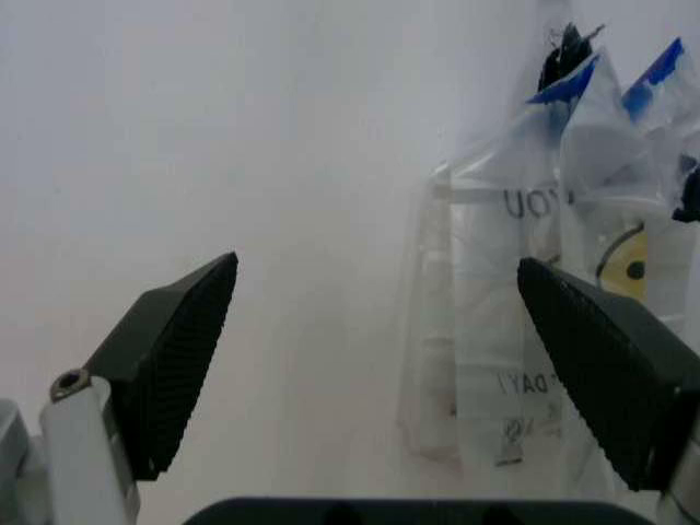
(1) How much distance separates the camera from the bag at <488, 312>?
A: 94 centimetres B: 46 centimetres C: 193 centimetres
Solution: B
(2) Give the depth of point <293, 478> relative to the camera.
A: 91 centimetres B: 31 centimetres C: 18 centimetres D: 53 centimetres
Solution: D
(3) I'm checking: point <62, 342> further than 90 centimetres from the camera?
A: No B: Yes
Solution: A
